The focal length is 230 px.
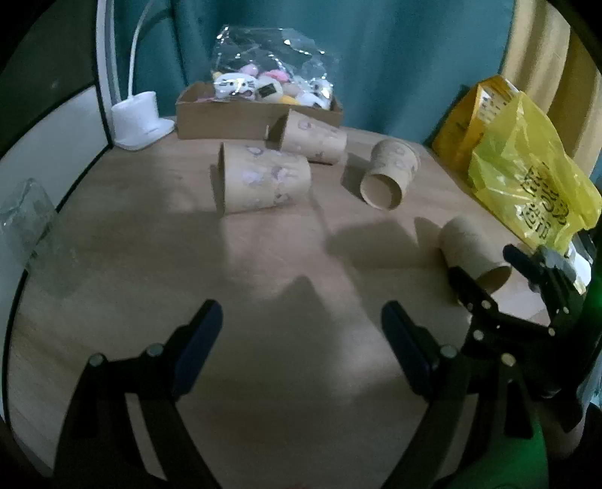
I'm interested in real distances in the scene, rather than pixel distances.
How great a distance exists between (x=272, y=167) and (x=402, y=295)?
6.61 inches

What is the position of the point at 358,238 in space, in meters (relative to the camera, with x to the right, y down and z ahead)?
(0.061, -0.007, 0.235)

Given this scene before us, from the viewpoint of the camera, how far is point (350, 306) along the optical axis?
0.606 ft

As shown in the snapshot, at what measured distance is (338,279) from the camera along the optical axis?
0.657ft

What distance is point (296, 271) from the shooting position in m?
0.199

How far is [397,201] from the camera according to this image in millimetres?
249

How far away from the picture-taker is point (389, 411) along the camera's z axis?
5.15 inches

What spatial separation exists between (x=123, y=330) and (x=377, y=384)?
0.662 feet

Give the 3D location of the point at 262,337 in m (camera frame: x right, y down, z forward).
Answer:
(-0.027, 0.067, 0.158)

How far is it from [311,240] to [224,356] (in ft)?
0.431

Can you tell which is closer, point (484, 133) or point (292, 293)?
point (292, 293)

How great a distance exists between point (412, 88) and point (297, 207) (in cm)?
38.4

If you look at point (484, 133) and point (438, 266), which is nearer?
point (438, 266)

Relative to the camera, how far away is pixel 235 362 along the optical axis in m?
0.142

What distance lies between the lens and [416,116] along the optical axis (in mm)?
408

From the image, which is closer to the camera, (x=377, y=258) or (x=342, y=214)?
(x=377, y=258)

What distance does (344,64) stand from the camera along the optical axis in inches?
13.51
